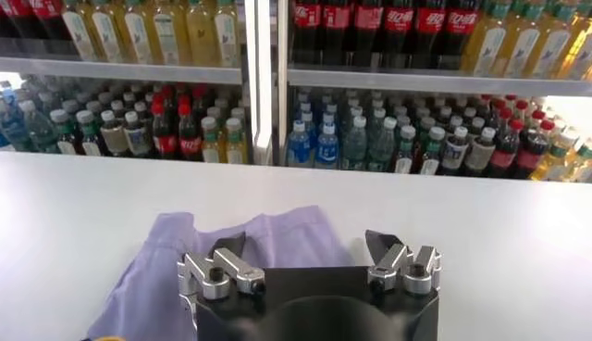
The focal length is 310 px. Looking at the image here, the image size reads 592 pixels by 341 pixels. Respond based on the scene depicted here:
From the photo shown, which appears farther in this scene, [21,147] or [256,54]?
[21,147]

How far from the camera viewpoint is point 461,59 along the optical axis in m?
0.749

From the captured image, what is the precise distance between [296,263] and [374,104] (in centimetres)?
78.1

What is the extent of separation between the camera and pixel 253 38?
0.610 m

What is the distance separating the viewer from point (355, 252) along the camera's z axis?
0.690 ft

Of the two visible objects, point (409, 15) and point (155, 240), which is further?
point (409, 15)

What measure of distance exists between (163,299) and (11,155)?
0.755ft

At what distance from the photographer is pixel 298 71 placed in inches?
28.80

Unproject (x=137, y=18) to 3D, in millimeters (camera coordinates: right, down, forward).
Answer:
(-379, -362, 711)

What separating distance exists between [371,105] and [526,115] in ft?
1.420

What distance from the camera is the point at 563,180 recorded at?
87.5cm

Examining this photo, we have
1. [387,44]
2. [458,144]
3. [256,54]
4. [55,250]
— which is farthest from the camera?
[458,144]

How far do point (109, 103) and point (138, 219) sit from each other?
0.896 metres

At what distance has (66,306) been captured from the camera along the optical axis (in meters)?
0.172

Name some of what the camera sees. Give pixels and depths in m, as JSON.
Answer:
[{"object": "purple cloth", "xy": [155, 271], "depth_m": 0.199}]

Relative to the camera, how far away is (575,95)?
74.3cm

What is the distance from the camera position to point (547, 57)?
71.8 centimetres

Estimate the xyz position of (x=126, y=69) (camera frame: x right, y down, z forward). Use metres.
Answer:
(-0.429, -0.259, 0.752)
